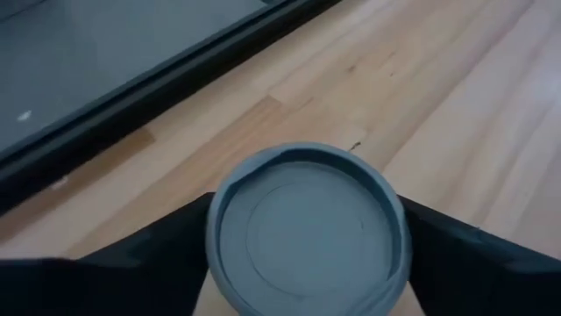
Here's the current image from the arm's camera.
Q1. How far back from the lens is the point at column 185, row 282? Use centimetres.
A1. 7.7 centimetres.

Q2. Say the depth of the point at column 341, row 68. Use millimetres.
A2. 220 millimetres.

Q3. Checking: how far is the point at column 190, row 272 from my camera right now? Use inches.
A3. 3.1 inches.

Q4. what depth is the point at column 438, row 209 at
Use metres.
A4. 0.156 metres.

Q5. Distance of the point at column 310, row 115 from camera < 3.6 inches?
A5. Nope.

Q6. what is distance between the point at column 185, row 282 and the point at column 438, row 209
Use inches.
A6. 5.4 inches.

